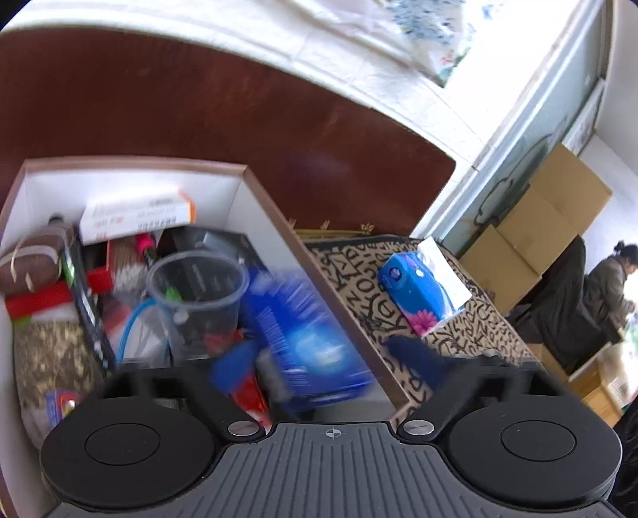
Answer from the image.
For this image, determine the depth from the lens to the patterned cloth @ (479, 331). That's 589mm.
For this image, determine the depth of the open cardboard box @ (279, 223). That's 287mm.
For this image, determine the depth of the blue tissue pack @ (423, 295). That's 445mm.
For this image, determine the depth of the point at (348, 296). That's 441mm.
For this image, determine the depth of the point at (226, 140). That's 291mm.
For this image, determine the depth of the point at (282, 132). That's 326mm.
